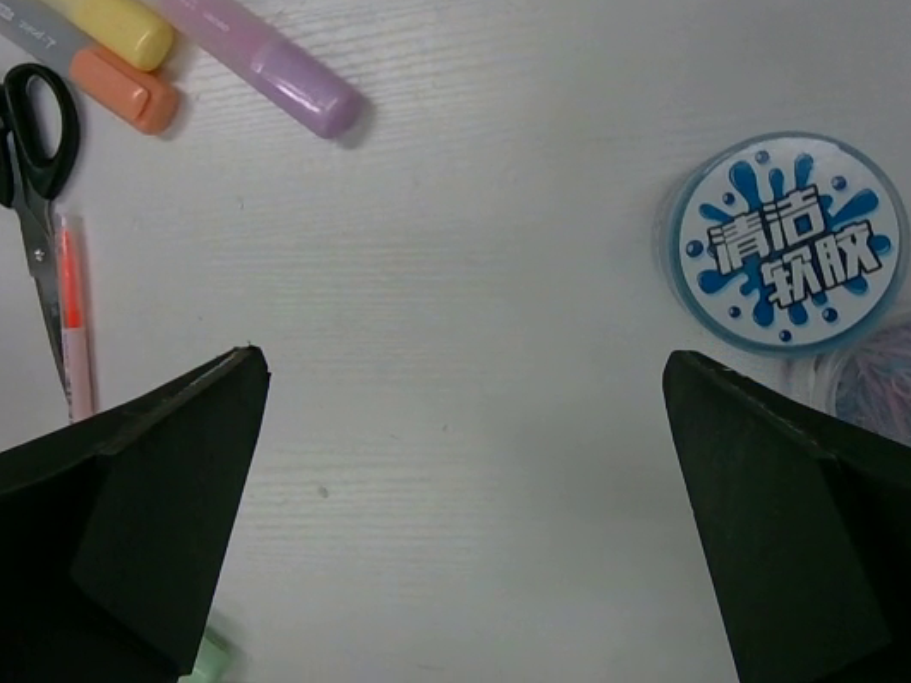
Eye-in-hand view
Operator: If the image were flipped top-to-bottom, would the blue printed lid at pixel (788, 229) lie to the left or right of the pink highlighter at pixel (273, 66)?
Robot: Right.
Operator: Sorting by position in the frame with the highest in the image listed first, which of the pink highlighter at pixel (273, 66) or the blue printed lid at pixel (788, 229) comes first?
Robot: The pink highlighter.
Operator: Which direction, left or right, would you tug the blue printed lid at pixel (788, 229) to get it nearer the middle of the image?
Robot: Left.
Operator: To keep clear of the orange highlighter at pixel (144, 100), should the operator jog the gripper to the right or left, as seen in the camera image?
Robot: Right.
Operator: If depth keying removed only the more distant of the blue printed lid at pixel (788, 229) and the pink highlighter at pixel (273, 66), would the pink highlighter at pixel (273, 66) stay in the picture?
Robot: No.
